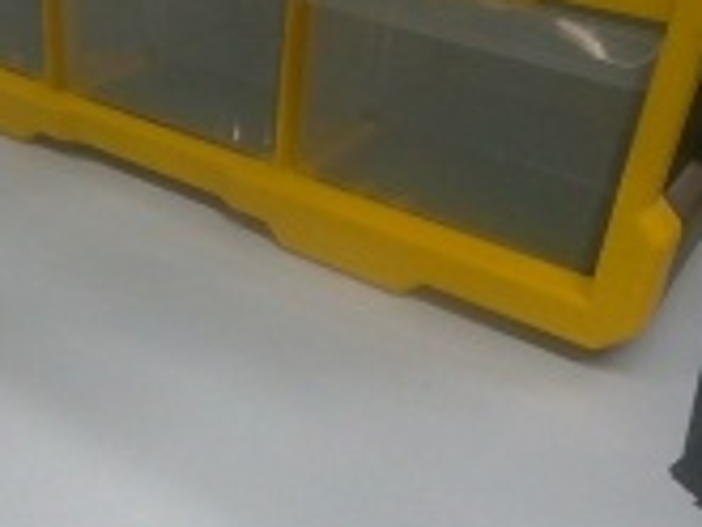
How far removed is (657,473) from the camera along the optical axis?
266 millimetres

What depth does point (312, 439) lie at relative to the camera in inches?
10.32

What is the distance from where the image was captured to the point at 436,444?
267 millimetres

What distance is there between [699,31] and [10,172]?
26.7 centimetres

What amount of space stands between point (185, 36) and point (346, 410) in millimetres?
162

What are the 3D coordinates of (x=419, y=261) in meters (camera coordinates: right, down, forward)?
(0.022, -0.001, 0.317)

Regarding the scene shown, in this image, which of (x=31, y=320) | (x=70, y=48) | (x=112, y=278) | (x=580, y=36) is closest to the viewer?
(x=580, y=36)

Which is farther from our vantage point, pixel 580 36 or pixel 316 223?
pixel 316 223

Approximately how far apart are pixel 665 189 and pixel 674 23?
0.050m

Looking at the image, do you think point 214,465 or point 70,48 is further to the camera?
point 70,48

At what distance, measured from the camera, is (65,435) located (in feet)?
0.824

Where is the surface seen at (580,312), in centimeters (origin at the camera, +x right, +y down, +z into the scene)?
(6.8, 1.5, 29.3)

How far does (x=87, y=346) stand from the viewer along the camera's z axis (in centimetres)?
28.6

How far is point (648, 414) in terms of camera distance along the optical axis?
0.288 metres

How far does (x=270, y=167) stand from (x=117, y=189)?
0.071m

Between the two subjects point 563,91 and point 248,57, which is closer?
point 563,91

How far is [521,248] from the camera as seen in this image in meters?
0.310

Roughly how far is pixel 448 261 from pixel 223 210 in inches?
4.01

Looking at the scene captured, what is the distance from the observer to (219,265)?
0.333m

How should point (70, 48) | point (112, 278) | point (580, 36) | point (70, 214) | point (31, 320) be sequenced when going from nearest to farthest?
point (580, 36) → point (31, 320) → point (112, 278) → point (70, 214) → point (70, 48)

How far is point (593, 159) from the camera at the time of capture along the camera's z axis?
285 millimetres

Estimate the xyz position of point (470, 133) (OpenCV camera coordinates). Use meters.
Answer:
(0.037, -0.041, 0.304)

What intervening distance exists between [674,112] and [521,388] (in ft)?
0.299
